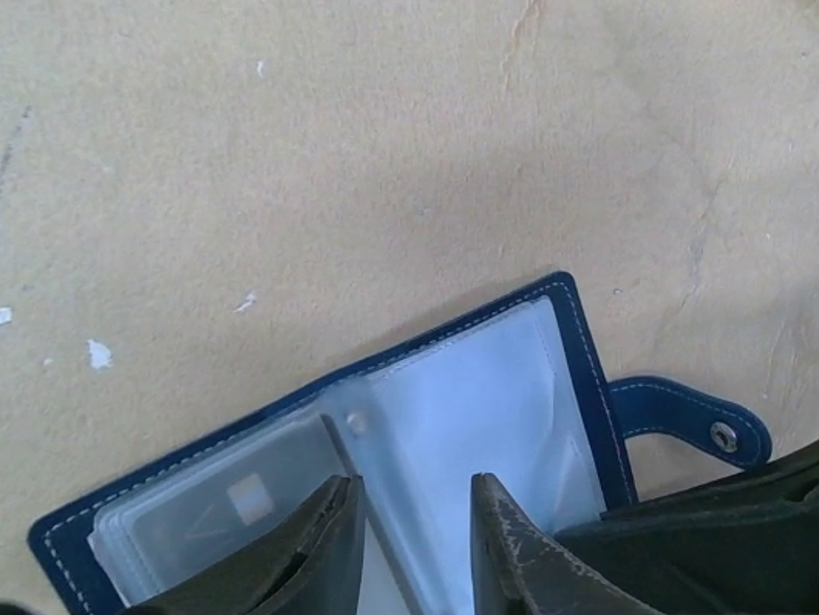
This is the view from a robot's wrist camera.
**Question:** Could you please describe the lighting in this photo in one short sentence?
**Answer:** The lighting is soft and fairly even, with no harsh shadows.

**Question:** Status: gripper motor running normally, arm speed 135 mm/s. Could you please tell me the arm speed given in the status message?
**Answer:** 135 mm/s

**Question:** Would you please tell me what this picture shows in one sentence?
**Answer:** An open dark blue card holder with clear plastic sleeves and a snap strap lies on a worn tan surface, with black gripper fingers in the foreground.

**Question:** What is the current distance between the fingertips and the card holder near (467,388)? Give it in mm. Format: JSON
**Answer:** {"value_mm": 52}

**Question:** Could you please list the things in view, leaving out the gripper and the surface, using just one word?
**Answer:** Wallet

